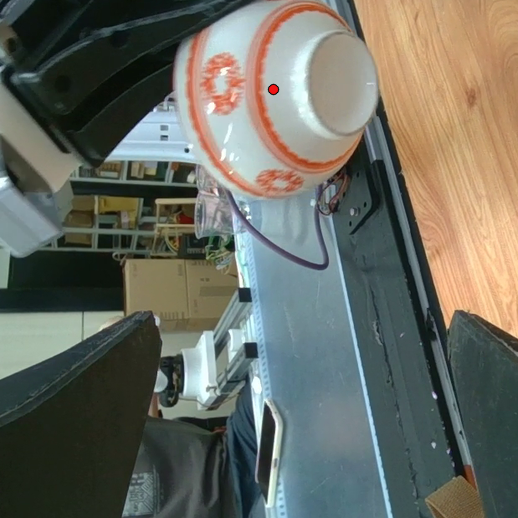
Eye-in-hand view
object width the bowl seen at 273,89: 9 centimeters
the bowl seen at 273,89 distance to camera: 24 centimeters
